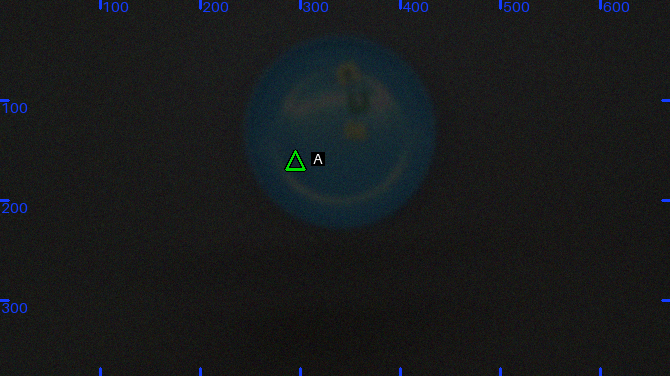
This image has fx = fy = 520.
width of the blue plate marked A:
19.8 cm
